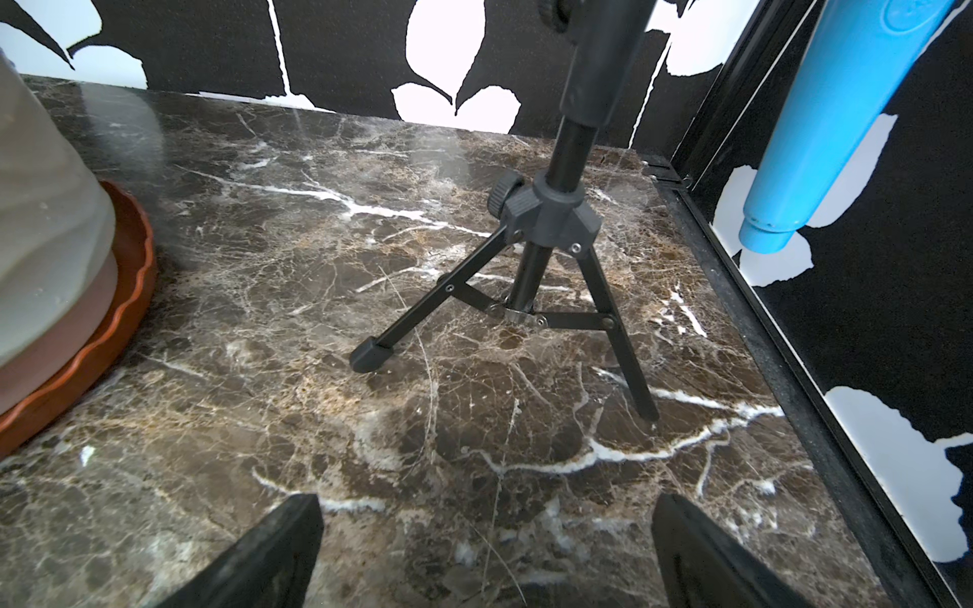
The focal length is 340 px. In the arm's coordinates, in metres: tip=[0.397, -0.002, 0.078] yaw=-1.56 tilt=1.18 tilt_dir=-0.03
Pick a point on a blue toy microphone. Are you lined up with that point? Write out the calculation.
Blue toy microphone: at (869, 39)
Going straight down, the gripper lands at: (467, 550)
Offset right in the picture ≈ 0.124 m
Offset up in the picture ≈ 0.122 m
Picture right, in the arm's axes = (cos(yaw), sin(yaw)) = (cos(-1.56), sin(-1.56)) = (0.011, -1.000)
Picture up, in the arm's axes = (-sin(yaw), cos(yaw)) = (1.000, 0.011)
Move = offset right × picture right + offset up × picture up = 0.124 × (0.011, -1.000) + 0.122 × (1.000, 0.011) = (0.123, -0.123) m
Target = tip + move = (0.397, -0.002) + (0.123, -0.123) = (0.520, -0.125) m
Distance to move = √(0.123² + (-0.123)²) = 0.174 m
Lined up (within 0.02 m)? 0.174 ≥ 0.02, so no
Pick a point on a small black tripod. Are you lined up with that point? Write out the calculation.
Small black tripod: at (545, 216)
Going straight down, the gripper lands at: (467, 550)
Offset right in the picture ≈ 0.023 m
Offset up in the picture ≈ 0.101 m
Picture right, in the arm's axes = (cos(yaw), sin(yaw)) = (cos(-1.56), sin(-1.56)) = (0.011, -1.000)
Picture up, in the arm's axes = (-sin(yaw), cos(yaw)) = (1.000, 0.011)
Move = offset right × picture right + offset up × picture up = 0.023 × (0.011, -1.000) + 0.101 × (1.000, 0.011) = (0.101, -0.022) m
Target = tip + move = (0.397, -0.002) + (0.101, -0.022) = (0.498, -0.024) m
Distance to move = √(0.101² + (-0.022)²) = 0.103 m
Lined up (within 0.02 m)? 0.103 ≥ 0.02, so no
